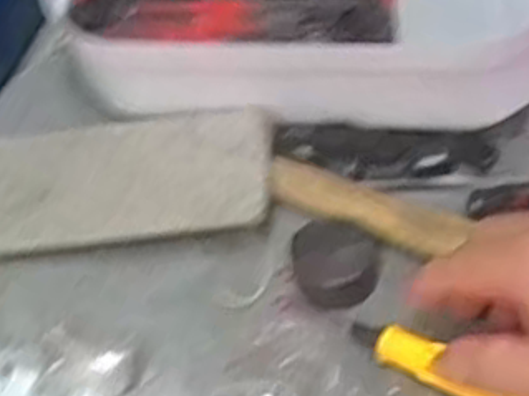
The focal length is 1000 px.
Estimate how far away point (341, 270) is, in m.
0.44
